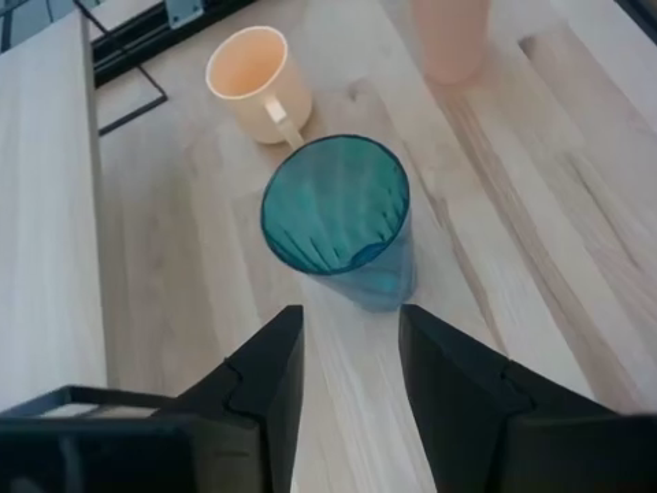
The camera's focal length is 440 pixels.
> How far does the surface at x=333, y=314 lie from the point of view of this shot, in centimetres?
approx. 39.9 cm
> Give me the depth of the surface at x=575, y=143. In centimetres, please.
approx. 38.9 cm
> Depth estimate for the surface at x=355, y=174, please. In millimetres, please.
approx. 293 mm
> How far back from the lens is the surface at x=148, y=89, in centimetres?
approx. 59.0 cm
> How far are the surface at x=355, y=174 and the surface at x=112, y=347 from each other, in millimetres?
approx. 198 mm
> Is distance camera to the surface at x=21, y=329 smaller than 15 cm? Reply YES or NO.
NO
